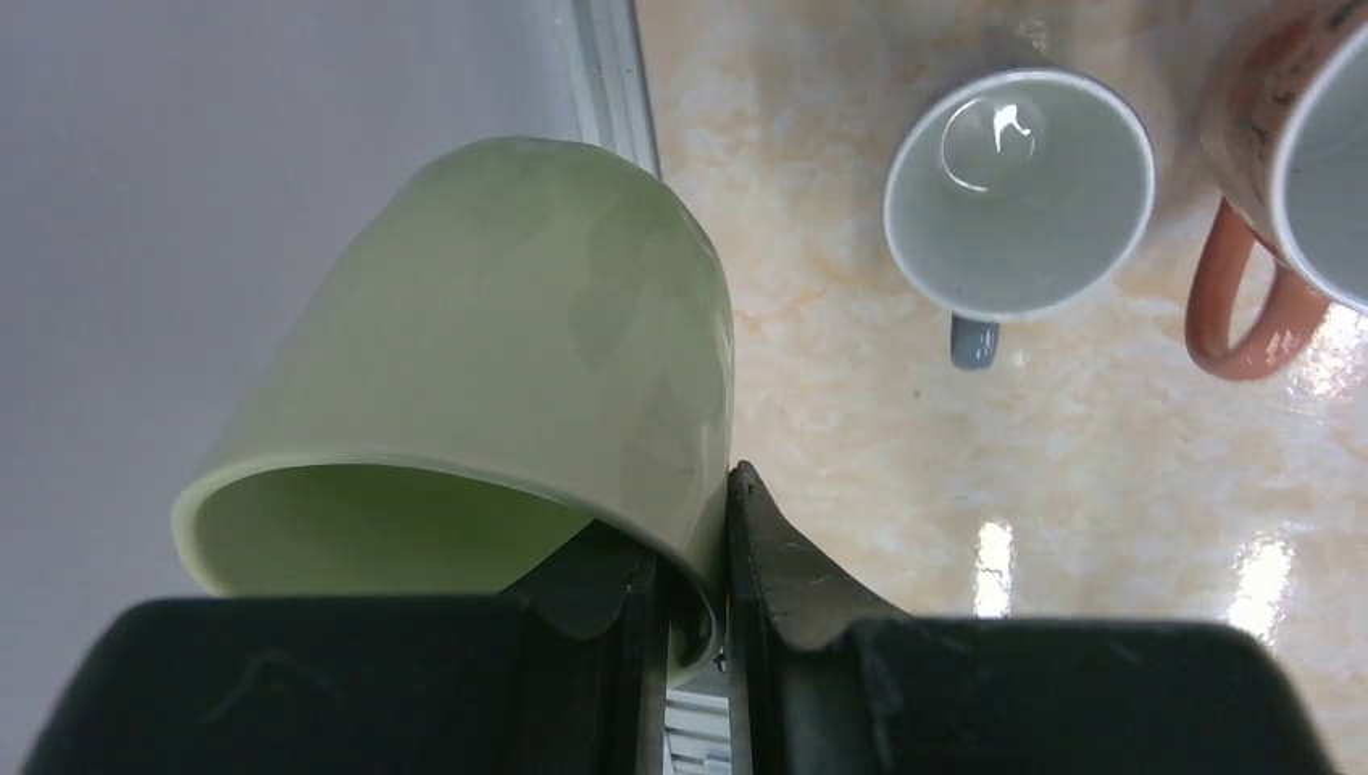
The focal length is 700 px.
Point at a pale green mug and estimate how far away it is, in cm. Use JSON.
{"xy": [486, 404], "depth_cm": 9.0}
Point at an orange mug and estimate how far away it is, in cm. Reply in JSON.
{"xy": [1284, 100], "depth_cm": 15.2}
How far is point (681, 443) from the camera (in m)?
0.105
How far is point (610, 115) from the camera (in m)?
0.305
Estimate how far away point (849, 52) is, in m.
0.258
